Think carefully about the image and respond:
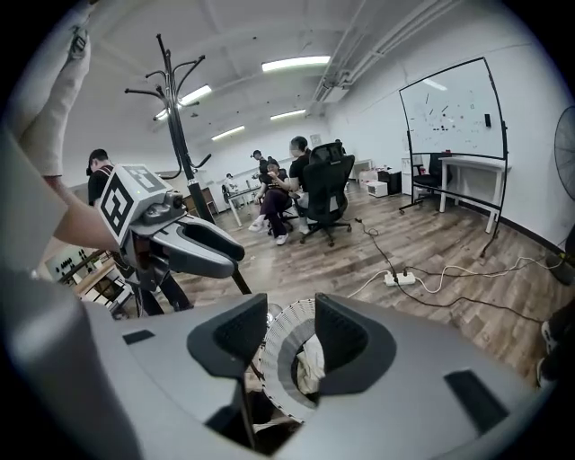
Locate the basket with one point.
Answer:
(271, 358)

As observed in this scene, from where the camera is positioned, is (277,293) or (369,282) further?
(277,293)

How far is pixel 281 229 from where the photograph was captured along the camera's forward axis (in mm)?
1855

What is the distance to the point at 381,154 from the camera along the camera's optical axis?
2753 millimetres

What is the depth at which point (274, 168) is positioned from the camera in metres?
2.112

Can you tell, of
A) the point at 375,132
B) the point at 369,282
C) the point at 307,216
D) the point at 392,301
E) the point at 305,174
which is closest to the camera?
the point at 392,301

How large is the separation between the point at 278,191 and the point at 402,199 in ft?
7.412

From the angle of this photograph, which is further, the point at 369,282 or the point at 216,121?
the point at 216,121

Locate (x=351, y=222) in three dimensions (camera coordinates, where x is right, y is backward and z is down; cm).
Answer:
(85.4, -187.7, -8.6)

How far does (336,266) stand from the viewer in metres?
1.192

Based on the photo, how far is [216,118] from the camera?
10.811 ft

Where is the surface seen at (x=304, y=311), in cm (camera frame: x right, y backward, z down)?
(5.0, -54.6, 36.8)

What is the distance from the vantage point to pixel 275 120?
452.2 centimetres

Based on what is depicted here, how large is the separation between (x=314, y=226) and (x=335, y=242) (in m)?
0.358

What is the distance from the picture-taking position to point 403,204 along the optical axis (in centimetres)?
191.2

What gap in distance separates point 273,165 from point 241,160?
3898 mm

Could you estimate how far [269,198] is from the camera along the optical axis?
5.841 ft

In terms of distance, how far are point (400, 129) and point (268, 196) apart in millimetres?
2888
